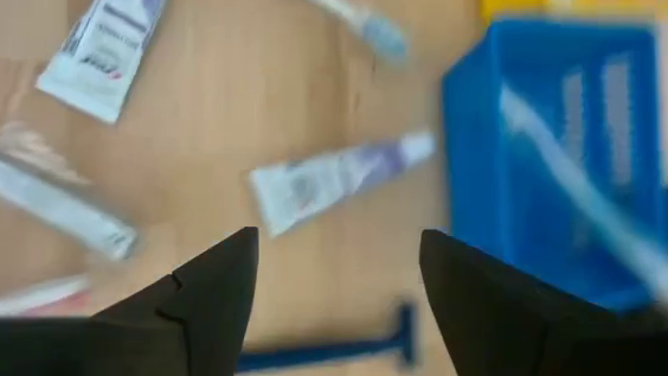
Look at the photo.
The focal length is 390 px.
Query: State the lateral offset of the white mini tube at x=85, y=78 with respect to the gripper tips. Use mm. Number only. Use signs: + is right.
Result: -115
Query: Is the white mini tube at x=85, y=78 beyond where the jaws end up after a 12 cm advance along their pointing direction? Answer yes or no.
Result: no
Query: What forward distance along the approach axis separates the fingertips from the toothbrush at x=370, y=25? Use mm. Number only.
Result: 127
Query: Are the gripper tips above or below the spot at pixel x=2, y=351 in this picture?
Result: above
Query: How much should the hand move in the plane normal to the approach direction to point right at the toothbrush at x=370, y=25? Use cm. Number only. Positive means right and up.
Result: [2.2, 5.9]
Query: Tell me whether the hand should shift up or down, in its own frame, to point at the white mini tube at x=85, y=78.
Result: up
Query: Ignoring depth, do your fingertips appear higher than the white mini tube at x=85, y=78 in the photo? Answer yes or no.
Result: no
